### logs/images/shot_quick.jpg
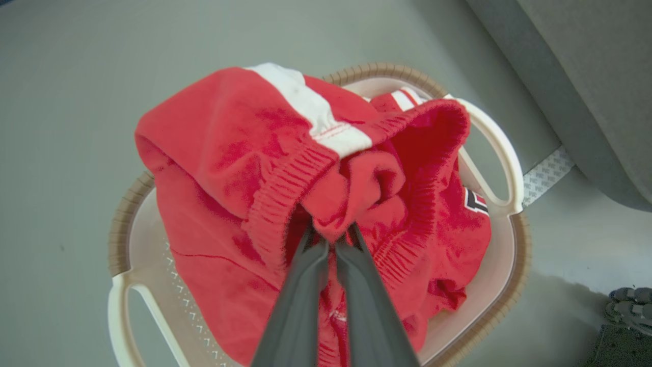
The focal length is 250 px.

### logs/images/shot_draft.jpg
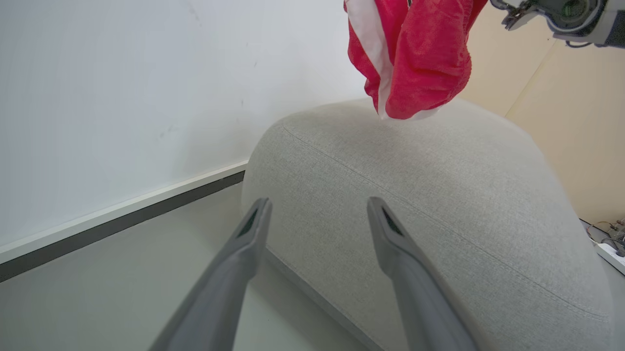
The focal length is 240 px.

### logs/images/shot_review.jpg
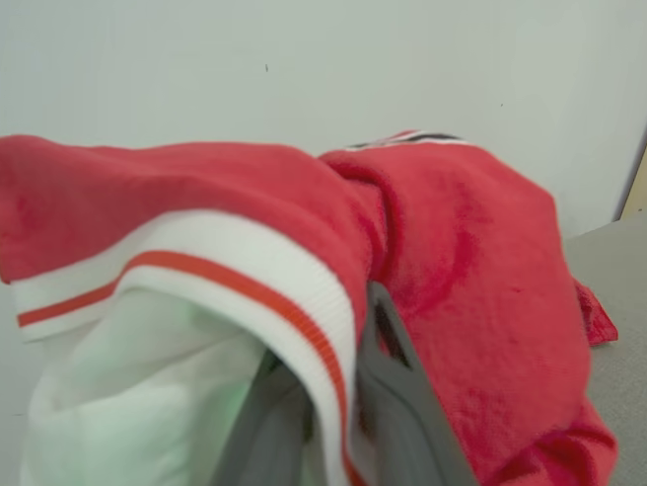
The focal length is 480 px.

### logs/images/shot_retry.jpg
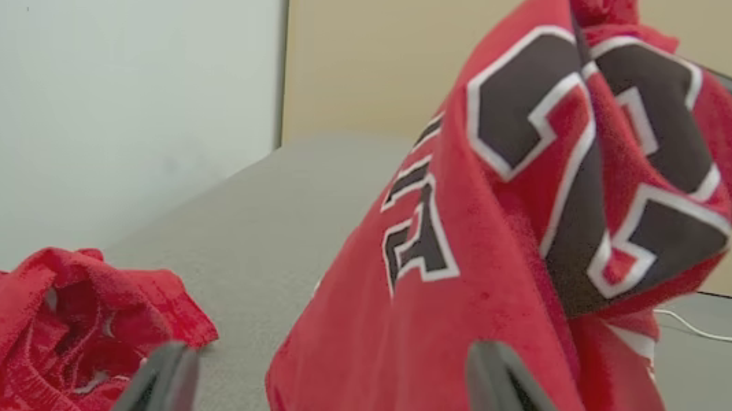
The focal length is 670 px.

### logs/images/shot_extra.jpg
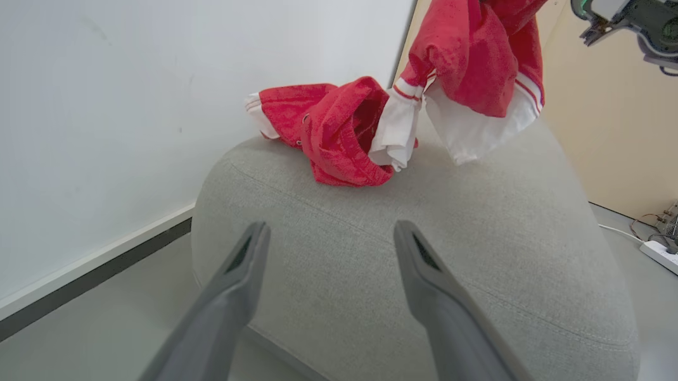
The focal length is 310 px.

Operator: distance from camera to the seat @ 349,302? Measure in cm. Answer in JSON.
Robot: {"estimate_cm": 33}
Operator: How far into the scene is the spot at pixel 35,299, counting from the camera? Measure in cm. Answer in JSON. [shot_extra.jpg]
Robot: {"estimate_cm": 43}
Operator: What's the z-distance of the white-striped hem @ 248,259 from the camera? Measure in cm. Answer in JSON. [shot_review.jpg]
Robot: {"estimate_cm": 8}
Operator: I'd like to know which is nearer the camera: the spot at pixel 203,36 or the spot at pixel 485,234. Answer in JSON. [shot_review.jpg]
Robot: {"estimate": "spot at pixel 485,234"}
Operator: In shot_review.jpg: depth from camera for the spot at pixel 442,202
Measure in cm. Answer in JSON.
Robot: {"estimate_cm": 11}
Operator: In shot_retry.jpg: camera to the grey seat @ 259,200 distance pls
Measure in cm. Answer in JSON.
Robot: {"estimate_cm": 75}
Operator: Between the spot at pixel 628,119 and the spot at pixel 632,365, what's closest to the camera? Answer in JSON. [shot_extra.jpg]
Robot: {"estimate": "spot at pixel 632,365"}
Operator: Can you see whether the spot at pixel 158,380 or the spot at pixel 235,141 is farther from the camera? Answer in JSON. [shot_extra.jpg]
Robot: {"estimate": "spot at pixel 235,141"}
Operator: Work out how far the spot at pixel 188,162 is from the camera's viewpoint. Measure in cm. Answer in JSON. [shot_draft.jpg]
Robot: {"estimate_cm": 56}
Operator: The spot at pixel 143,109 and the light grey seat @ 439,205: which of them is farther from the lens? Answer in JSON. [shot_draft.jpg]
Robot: {"estimate": "spot at pixel 143,109"}
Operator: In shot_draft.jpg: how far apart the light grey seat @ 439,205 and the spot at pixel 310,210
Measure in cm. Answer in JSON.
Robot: {"estimate_cm": 17}
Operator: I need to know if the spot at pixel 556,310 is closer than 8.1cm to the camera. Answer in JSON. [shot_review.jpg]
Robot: {"estimate": false}
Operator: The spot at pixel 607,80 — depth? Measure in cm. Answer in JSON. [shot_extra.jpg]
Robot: {"estimate_cm": 123}
